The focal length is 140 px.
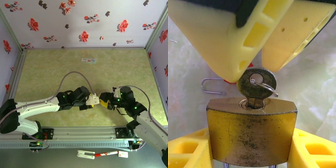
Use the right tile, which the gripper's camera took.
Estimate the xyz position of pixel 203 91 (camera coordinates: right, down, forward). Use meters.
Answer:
(-0.098, 0.015, 0.274)

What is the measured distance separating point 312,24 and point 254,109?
0.073 m

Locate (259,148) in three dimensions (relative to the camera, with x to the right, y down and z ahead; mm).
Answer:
(4, 32, 69)

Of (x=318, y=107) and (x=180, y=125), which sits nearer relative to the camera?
(x=318, y=107)

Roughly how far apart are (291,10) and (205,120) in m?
0.231

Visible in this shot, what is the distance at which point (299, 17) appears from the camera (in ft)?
0.324

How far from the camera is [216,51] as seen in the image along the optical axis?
0.047 m

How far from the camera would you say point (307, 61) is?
227 mm

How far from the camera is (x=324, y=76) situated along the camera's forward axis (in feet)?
0.699

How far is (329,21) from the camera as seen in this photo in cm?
10.2

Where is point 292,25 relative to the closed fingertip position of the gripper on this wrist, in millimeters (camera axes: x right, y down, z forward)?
(31, -73, 7)

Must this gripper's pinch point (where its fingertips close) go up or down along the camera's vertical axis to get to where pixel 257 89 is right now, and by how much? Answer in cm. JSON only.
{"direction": "up", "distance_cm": 2.7}

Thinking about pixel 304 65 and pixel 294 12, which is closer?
pixel 294 12

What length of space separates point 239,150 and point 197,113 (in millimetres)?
222

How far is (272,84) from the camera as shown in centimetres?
7.1

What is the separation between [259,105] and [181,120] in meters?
0.256

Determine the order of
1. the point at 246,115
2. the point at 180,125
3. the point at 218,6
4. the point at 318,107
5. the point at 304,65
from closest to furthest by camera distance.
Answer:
the point at 218,6, the point at 246,115, the point at 318,107, the point at 304,65, the point at 180,125

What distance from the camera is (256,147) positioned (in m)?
0.068

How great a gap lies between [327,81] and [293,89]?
0.169 ft

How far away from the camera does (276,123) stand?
0.217 ft

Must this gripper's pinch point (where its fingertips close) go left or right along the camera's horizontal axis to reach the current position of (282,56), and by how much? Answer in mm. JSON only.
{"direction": "right", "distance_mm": 26}

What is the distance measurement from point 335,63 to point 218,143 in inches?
8.35

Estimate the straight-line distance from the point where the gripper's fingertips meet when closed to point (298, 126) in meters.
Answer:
0.137

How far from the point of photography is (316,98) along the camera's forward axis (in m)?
0.209

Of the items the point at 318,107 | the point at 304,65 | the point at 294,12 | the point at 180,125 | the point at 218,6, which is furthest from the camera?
the point at 180,125

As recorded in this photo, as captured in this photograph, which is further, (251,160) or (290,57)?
(290,57)

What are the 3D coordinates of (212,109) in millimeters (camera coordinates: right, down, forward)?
(-20, 13, 69)
